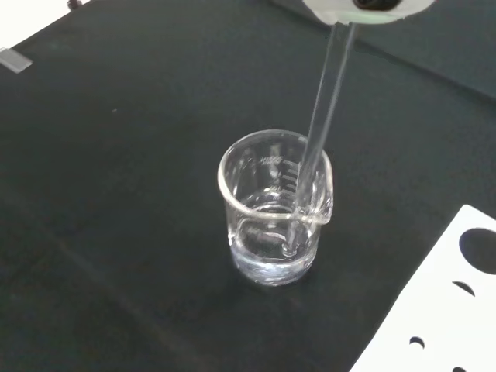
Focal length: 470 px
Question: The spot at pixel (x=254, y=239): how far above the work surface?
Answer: 0.062 metres

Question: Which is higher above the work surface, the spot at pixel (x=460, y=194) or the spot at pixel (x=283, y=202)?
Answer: the spot at pixel (x=283, y=202)

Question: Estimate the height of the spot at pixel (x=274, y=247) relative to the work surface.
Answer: 0.057 metres

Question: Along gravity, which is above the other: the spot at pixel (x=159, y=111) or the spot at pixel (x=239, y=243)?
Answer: the spot at pixel (x=239, y=243)

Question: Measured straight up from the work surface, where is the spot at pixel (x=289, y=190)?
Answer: 0.045 metres

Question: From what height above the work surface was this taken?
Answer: 0.317 metres

